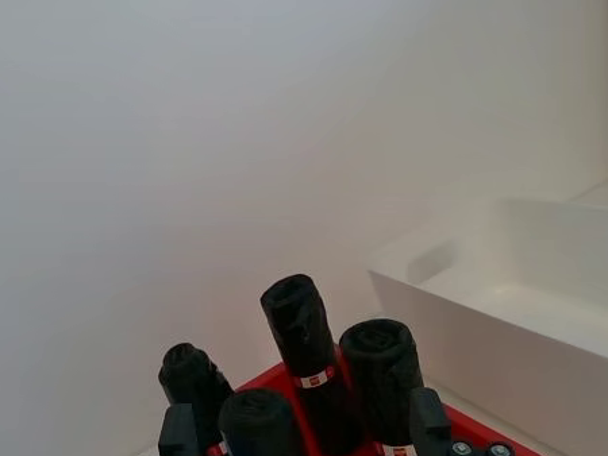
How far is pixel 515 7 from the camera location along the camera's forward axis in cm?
67.7

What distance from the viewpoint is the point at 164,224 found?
0.498 meters

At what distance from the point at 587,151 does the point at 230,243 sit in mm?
573

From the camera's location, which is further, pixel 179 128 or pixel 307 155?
pixel 307 155

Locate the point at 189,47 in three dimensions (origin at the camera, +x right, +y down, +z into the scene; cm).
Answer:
(-10.5, -16.5, 48.6)

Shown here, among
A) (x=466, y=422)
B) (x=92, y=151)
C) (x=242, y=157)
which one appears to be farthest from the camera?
(x=242, y=157)

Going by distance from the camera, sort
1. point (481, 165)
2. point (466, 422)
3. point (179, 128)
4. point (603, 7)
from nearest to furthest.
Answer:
point (466, 422) < point (179, 128) < point (481, 165) < point (603, 7)

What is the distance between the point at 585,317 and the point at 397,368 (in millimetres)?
325

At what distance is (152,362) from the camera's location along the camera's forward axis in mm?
514

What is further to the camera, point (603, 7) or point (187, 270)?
point (603, 7)

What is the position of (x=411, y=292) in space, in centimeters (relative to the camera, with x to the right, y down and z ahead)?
(9.2, 5.5, 46.2)

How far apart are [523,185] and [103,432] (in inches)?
24.00

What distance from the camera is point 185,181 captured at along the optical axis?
0.503m

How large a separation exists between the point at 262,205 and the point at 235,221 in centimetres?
3.4

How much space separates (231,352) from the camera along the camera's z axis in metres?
0.559

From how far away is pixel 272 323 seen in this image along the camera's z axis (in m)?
0.397

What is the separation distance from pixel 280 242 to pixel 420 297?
0.572 ft

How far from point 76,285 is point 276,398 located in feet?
0.872

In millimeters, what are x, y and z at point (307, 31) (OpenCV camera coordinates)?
(3, -199, 543)

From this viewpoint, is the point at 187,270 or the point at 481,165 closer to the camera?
the point at 187,270

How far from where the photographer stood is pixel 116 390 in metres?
0.500

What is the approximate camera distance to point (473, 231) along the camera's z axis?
0.597 meters

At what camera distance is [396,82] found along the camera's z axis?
0.609 metres
